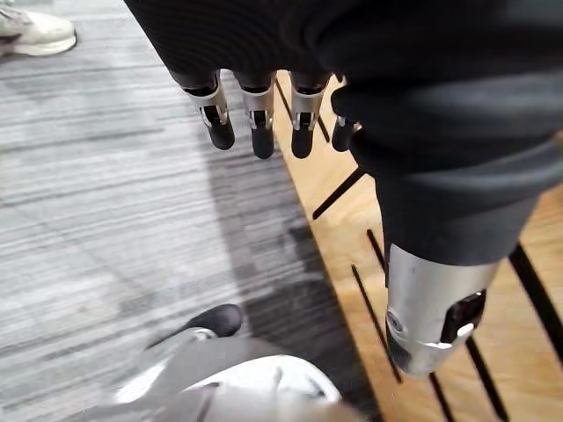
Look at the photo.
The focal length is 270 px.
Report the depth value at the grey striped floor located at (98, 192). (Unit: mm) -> 603
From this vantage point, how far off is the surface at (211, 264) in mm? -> 605
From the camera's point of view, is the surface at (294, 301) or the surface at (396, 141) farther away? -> surface at (294, 301)
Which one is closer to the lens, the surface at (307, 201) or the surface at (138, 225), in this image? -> surface at (138, 225)
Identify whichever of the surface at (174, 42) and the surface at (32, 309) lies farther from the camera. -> surface at (32, 309)
